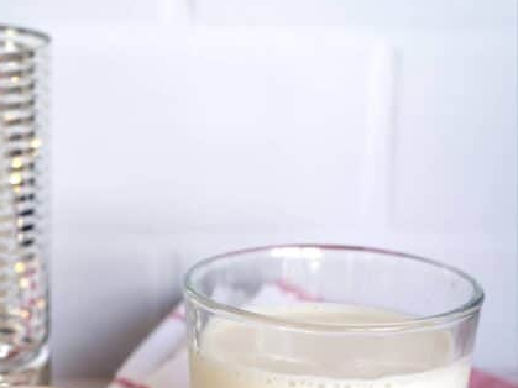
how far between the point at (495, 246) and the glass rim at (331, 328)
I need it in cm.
Somewhere around 23.2 centimetres.

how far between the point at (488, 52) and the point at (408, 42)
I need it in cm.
Somewhere around 2.9 centimetres.

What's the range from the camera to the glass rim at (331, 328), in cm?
It's 58.0 centimetres away.

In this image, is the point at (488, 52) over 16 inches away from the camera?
yep

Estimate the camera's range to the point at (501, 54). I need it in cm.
I'd say 77.0 centimetres.

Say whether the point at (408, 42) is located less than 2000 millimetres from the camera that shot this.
yep

